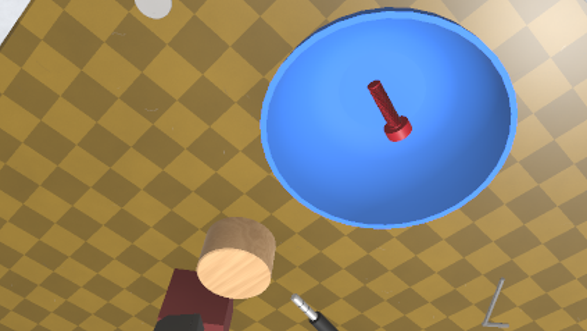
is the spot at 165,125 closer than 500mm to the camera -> yes
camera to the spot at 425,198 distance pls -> Depth: 29.4cm.
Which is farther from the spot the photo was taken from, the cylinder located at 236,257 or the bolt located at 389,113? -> The more distant is the cylinder.
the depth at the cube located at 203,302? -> Approximately 37.8cm.
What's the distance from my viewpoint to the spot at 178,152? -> Roughly 33.5cm.
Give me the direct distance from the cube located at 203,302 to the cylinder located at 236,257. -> I'd say 6.0cm.
